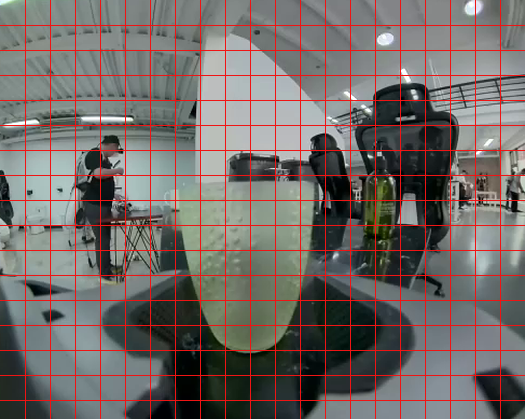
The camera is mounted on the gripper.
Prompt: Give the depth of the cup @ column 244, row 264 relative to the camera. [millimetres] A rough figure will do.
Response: Maybe 71 mm.

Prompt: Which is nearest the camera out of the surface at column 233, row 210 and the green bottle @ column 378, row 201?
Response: It's the surface at column 233, row 210.

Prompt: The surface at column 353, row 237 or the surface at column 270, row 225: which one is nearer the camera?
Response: The surface at column 270, row 225 is closer.

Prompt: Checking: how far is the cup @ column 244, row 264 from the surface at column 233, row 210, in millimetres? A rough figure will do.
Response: About 25 mm, straight-line.

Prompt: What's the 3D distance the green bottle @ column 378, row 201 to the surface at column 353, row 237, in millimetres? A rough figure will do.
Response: About 90 mm.

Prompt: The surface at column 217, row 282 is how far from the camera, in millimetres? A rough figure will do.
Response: The depth is 75 mm.

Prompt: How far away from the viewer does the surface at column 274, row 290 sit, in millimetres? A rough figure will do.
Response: The camera is 79 mm from the surface at column 274, row 290.

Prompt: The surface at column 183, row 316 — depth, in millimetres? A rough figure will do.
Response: About 77 mm from the camera.

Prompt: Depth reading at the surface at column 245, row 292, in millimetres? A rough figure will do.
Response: I'd say 76 mm.

